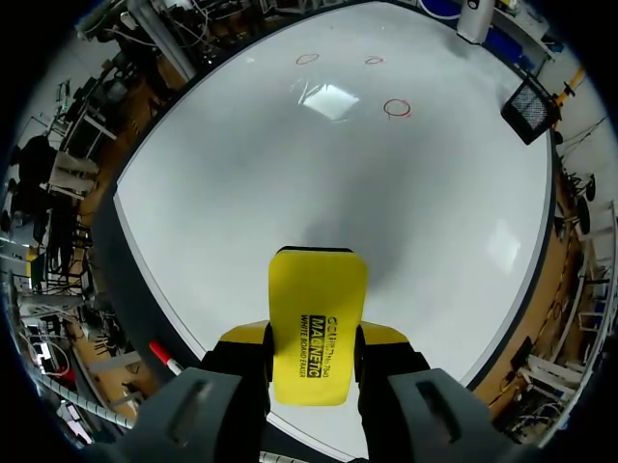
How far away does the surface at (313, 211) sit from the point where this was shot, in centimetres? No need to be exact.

Approximately 18 centimetres.

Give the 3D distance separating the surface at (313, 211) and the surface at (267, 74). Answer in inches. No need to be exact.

Approximately 9 inches.

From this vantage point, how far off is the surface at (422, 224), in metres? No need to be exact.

Approximately 0.17 metres.

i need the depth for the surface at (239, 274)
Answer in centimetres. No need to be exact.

Approximately 18 centimetres.

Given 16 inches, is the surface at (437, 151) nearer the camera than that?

Yep.

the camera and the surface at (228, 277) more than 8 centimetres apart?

Yep.

